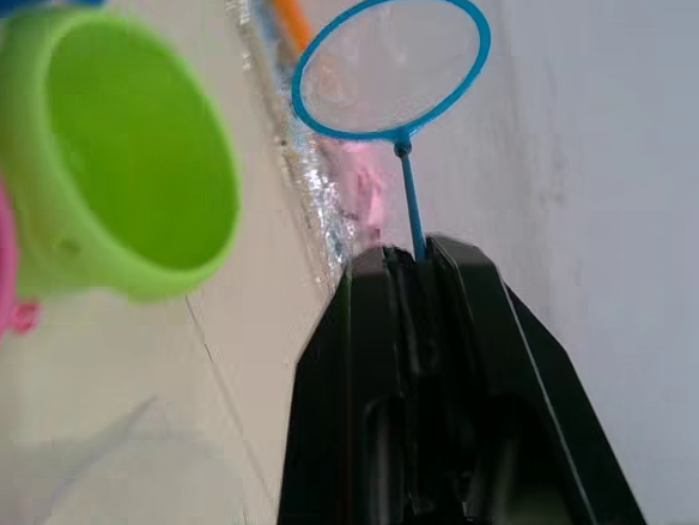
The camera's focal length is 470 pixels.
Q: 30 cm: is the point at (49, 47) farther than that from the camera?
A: No
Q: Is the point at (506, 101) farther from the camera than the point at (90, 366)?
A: Yes
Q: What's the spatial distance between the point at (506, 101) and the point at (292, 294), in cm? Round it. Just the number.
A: 44
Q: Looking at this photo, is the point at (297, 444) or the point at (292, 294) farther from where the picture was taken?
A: point at (292, 294)
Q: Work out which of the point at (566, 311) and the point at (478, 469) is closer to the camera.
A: point at (478, 469)
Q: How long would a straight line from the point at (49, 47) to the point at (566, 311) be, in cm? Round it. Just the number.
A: 75
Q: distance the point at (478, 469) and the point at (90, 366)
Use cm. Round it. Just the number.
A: 24
